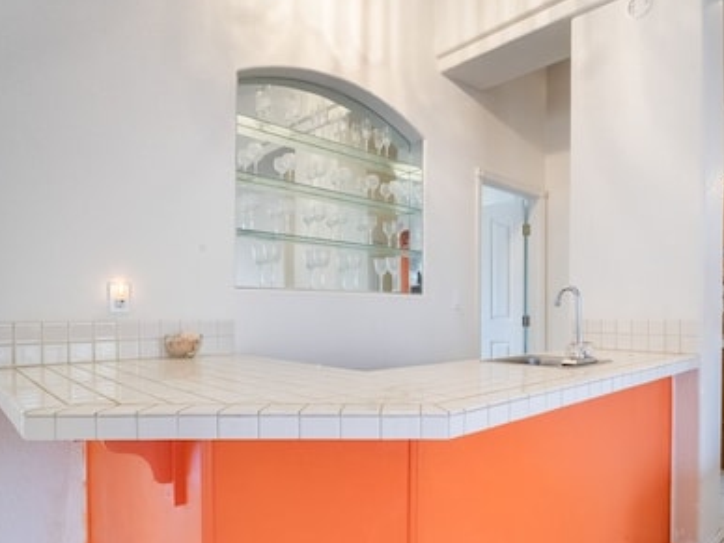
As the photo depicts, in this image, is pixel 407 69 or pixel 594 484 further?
pixel 407 69

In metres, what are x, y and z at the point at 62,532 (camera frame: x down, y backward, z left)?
(0.95, -1.98, 1.06)

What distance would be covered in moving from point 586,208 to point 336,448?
1894 mm

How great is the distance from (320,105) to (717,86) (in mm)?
1925

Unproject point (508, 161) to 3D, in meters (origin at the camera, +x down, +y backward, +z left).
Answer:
(-0.79, -3.75, -1.08)

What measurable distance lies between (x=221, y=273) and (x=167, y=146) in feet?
1.78

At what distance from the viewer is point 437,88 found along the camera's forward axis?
10.7ft

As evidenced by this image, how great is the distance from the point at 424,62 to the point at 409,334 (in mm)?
1638

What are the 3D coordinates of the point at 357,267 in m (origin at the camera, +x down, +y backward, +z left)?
(-0.01, -2.96, 0.01)

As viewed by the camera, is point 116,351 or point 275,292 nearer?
point 116,351

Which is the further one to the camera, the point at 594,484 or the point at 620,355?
the point at 620,355

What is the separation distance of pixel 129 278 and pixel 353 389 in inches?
50.5

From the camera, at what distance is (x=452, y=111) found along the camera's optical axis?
3350 millimetres

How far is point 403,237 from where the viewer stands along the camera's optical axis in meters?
3.17

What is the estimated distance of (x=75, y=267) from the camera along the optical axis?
2047mm

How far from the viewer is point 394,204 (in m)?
3.16

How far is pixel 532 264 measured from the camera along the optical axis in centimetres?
403

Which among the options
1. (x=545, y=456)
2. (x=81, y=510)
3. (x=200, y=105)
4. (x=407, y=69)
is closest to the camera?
(x=545, y=456)

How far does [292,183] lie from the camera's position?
2748 millimetres

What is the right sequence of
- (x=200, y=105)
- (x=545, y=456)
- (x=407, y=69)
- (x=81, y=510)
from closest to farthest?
1. (x=545, y=456)
2. (x=81, y=510)
3. (x=200, y=105)
4. (x=407, y=69)

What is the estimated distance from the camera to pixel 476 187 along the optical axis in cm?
347

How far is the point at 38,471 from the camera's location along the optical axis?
6.39 feet

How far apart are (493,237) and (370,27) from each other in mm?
1979
